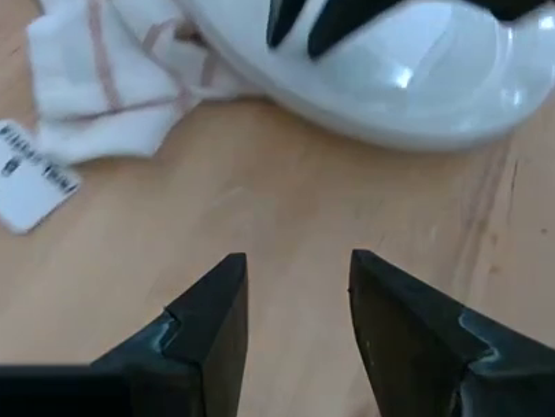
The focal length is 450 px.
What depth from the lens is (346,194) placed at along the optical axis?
0.223m

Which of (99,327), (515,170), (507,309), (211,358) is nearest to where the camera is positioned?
(211,358)

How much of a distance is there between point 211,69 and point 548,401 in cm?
21.5

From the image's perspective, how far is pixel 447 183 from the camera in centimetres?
24.2

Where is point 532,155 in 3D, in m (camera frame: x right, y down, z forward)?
(0.149, -0.031, 0.267)

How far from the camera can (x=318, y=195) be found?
218 mm

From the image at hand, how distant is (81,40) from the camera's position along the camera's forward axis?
20.6 centimetres

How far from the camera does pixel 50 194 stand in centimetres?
18.3

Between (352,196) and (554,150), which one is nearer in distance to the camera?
(352,196)

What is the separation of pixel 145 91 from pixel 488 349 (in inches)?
7.46

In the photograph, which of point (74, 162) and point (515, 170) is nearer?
point (74, 162)

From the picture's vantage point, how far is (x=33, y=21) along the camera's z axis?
0.220m

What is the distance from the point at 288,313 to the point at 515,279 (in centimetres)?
11.9

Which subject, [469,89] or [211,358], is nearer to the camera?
[211,358]

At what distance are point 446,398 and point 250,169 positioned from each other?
0.161 m

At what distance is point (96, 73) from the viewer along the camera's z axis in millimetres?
204

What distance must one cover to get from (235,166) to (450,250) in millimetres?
113

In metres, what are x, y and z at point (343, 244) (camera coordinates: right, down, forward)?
(0.030, 0.017, 0.210)

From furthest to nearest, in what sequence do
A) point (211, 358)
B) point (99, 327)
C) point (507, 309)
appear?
point (507, 309) → point (99, 327) → point (211, 358)

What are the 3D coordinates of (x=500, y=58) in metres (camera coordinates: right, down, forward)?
(0.128, -0.086, 0.260)

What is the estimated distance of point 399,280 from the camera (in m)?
0.088

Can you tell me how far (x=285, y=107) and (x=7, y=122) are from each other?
13.5 centimetres

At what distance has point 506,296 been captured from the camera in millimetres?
219
